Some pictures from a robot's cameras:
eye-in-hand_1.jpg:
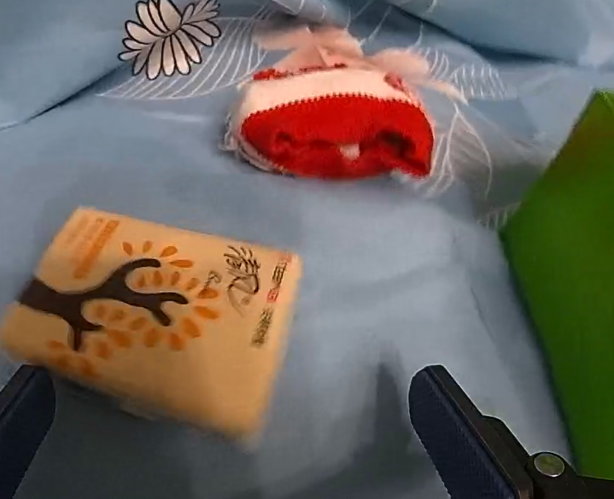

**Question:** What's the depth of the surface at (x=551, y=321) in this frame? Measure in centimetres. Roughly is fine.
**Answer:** 13 centimetres

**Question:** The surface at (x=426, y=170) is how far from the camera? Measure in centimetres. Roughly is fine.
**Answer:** 15 centimetres

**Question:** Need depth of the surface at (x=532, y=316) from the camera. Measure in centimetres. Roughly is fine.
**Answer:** 14 centimetres

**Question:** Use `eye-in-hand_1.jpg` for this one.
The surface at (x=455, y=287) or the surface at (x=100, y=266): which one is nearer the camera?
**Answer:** The surface at (x=100, y=266)

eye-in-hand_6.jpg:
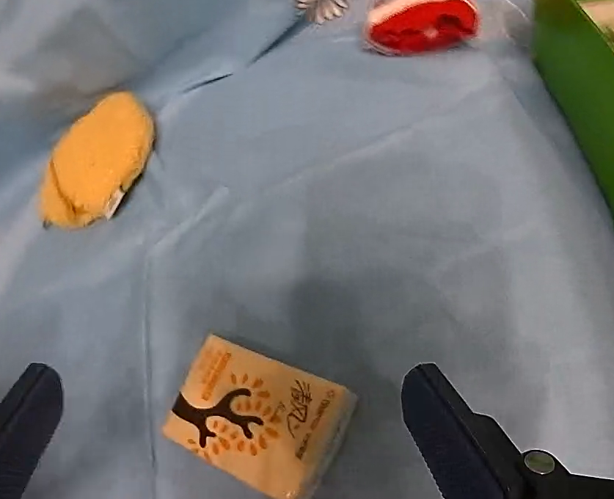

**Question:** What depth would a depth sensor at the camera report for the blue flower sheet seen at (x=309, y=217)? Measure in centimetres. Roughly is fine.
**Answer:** 24 centimetres

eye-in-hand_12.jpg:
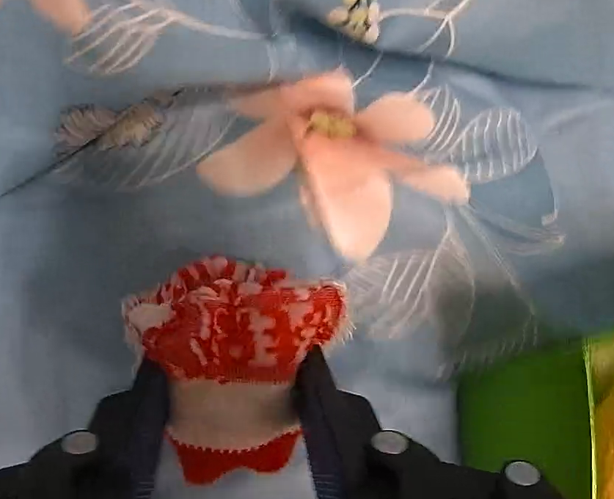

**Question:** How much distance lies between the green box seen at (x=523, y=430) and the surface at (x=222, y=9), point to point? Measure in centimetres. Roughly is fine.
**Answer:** 16 centimetres

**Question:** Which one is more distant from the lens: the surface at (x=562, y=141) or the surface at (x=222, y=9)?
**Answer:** The surface at (x=562, y=141)

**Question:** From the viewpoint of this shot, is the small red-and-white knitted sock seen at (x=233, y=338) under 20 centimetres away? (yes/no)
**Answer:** Yes

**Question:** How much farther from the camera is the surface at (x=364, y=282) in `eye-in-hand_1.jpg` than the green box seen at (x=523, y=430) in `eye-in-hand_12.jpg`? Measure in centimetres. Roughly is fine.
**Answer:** 3 centimetres

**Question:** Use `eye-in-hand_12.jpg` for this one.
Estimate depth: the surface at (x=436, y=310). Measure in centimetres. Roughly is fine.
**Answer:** 16 centimetres

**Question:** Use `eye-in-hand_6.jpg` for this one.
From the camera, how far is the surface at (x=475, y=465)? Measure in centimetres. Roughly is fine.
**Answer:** 8 centimetres

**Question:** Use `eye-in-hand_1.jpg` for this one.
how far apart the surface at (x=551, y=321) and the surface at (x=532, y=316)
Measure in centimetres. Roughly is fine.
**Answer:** 1 centimetre

